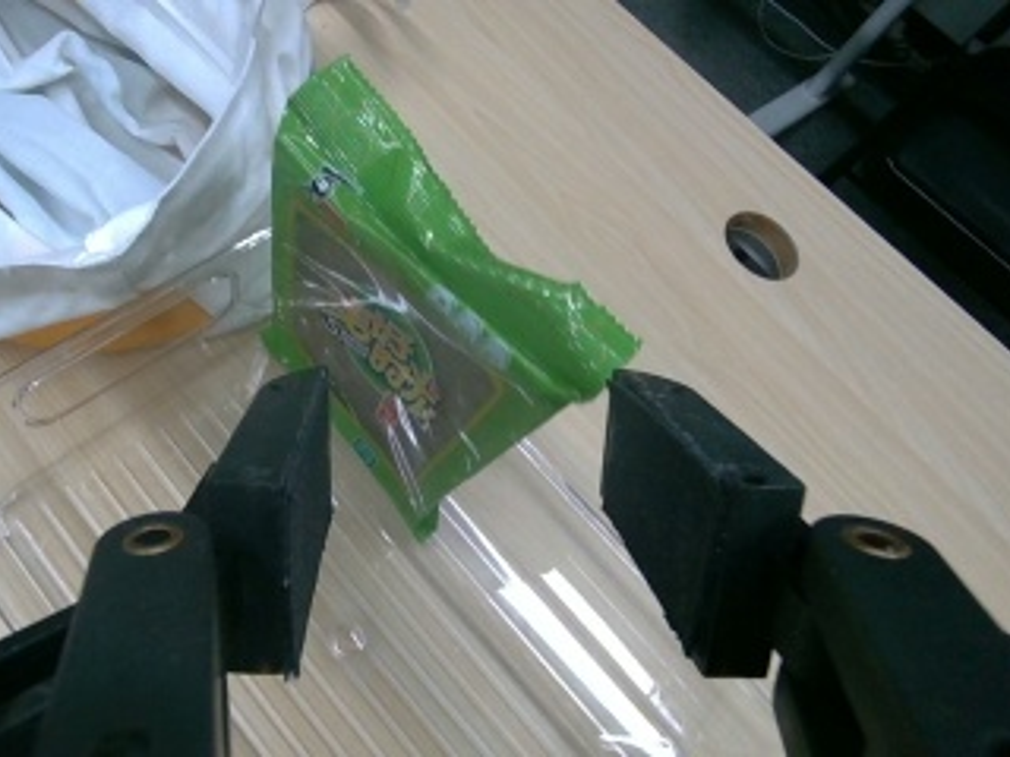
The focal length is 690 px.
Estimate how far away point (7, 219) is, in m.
0.29
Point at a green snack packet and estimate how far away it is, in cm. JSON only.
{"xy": [459, 342], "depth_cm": 18.4}
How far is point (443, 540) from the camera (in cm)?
29.4
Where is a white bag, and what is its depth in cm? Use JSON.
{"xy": [7, 149], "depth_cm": 29.6}
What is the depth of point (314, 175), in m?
0.19
